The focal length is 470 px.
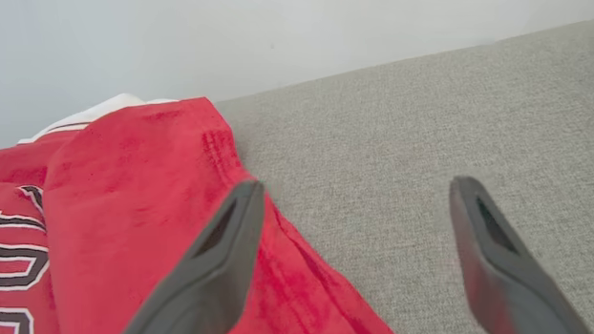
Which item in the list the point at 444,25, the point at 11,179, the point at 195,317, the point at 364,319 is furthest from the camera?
the point at 444,25

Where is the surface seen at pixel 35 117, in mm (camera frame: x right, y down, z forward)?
(-355, -68, 710)

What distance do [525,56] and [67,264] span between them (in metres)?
0.34

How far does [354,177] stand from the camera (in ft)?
0.90

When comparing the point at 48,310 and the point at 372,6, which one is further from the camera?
the point at 372,6

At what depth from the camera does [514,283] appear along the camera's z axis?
0.249 ft

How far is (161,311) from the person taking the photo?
0.08 metres

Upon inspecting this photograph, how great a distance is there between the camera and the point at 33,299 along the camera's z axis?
244mm

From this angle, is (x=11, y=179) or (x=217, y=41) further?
(x=217, y=41)

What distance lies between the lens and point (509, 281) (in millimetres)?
77

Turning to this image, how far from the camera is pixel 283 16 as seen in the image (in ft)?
1.91

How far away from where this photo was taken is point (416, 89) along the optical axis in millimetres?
350

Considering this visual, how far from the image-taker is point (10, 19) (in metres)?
0.64

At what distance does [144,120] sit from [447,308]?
0.744 ft

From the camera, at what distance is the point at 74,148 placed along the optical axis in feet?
1.00

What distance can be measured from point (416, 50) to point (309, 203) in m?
0.38

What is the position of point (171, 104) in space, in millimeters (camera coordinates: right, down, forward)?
(-85, -43, 345)

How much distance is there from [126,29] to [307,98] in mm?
331

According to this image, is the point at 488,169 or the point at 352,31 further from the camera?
the point at 352,31

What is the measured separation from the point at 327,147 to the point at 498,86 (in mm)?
129

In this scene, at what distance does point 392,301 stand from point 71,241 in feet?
0.52

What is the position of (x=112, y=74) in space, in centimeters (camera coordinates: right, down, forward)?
(-23.6, -12.0, 65.8)

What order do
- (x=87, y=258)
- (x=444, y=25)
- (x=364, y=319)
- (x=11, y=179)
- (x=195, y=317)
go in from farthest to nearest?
(x=444, y=25), (x=11, y=179), (x=87, y=258), (x=364, y=319), (x=195, y=317)
